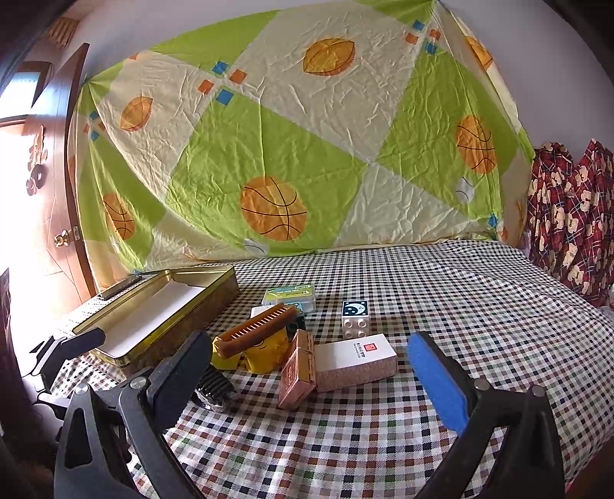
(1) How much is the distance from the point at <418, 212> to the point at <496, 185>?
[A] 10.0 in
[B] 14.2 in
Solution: [A]
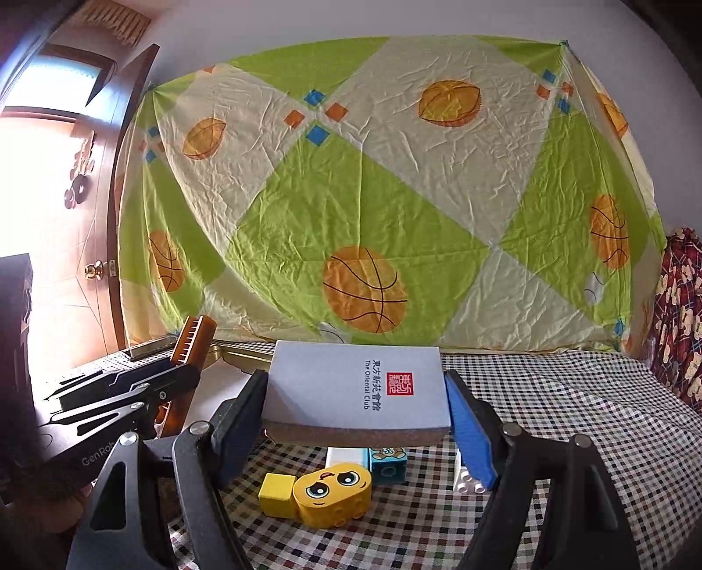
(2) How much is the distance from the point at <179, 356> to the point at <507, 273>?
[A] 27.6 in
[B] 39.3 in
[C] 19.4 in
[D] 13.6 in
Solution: [C]
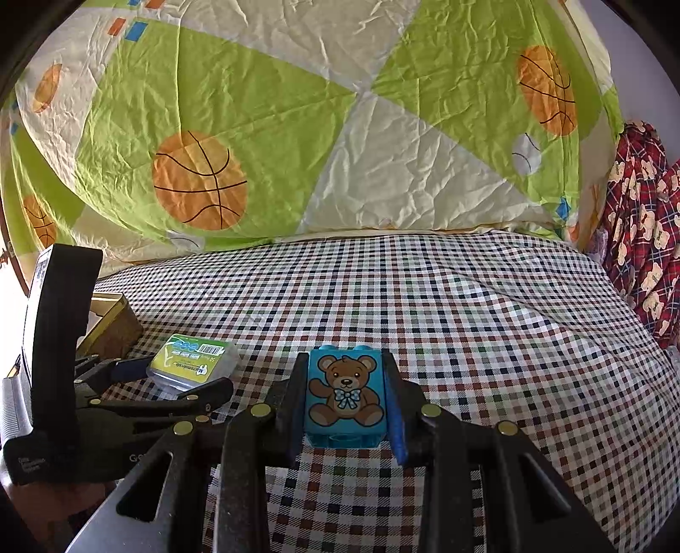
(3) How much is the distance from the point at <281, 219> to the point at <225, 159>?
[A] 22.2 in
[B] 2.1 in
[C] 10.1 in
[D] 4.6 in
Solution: [D]
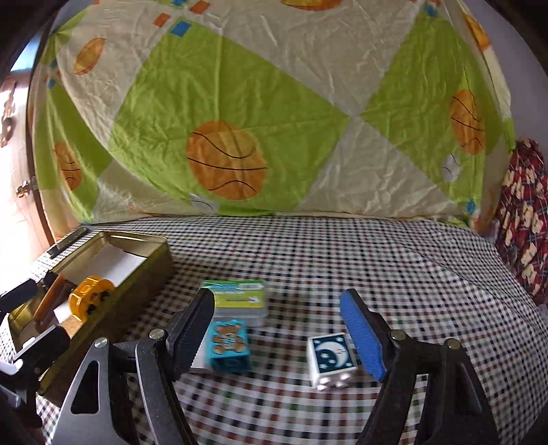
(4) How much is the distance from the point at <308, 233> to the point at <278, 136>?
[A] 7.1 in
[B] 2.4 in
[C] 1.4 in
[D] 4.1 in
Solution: [A]
